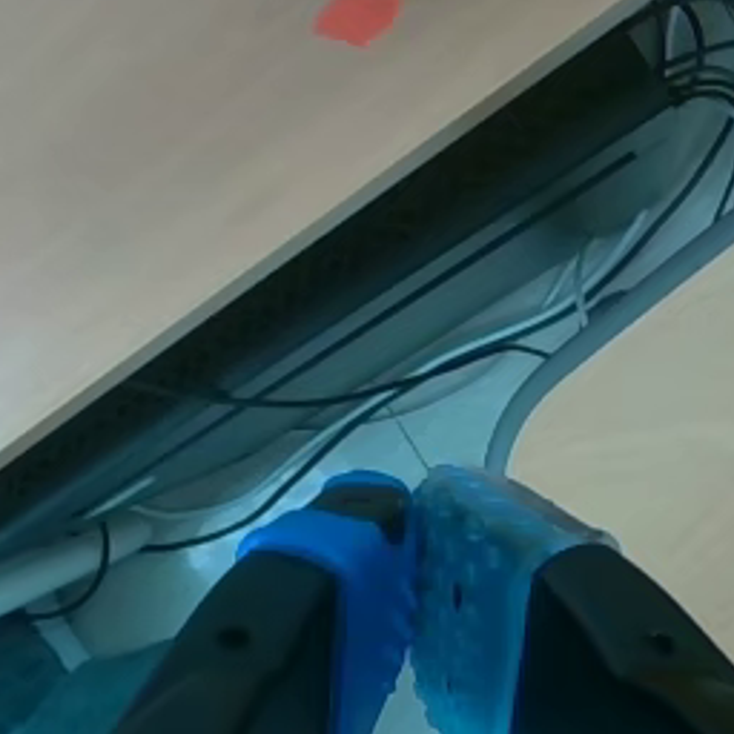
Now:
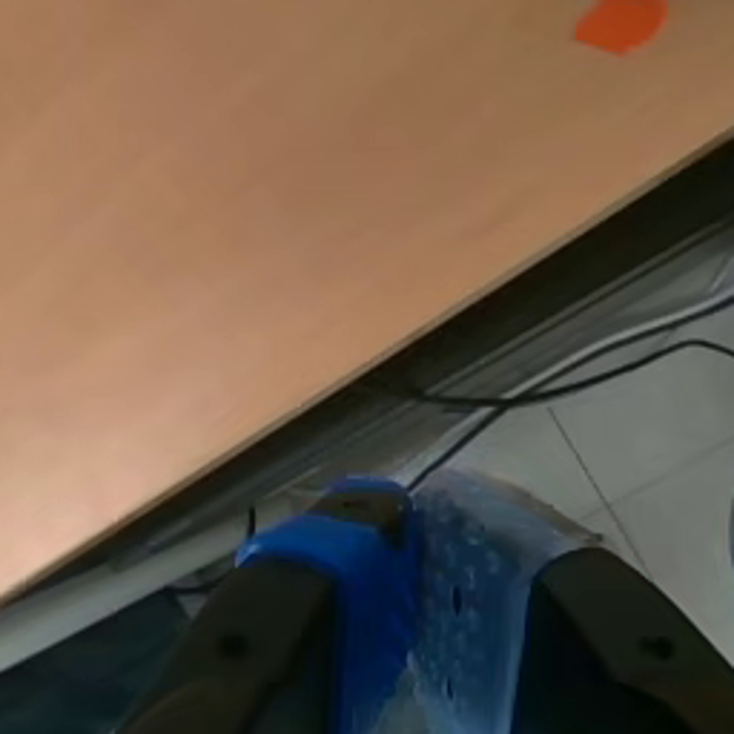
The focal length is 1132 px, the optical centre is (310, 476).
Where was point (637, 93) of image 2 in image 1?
[377, 83]
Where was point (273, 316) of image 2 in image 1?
[44, 312]
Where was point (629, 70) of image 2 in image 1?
[368, 61]
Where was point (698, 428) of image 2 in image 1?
hidden
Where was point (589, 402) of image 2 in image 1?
[436, 414]
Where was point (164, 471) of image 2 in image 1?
out of view
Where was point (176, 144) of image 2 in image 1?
out of view
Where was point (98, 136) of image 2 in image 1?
out of view
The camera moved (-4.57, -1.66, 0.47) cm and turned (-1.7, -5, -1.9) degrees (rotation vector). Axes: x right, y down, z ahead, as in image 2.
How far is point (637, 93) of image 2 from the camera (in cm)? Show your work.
In image 1: (377, 83)
Lens distortion: small
With the camera's turn undone = (377, 83) rotated by (1.7, 5, 1.9) degrees = (492, 45)
Parallax in x = 492 − 637 = -145 px
Pixels from centre = 492 − 310 = 182 px
Depth = (focal length × move right − pixels from centre × move ahead) ÷ parallax = (1132 × (-4.57) − 182 × 0.47) ÷ (-145) = (-5173.24 − 85.54) ÷ (-145) = -5258.78 ÷ (-145) = 36.3 cm
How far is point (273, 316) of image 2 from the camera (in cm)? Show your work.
In image 1: (44, 312)
Lens distortion: small
With the camera's turn undone = (44, 312) rotated by (1.7, 5, 1.9) degrees = (151, 273)
Parallax in x = 151 − 273 = -122 px
Pixels from centre = 151 − 310 = -159 px
Depth = (focal length × move right − pixels from centre × move ahead) ÷ parallax = (1132 × (-4.57) − (-159) × 0.47) ÷ (-122) = (-5173.24 − (-74.73)) ÷ (-122) = -5098.51 ÷ (-122) = 41.8 cm
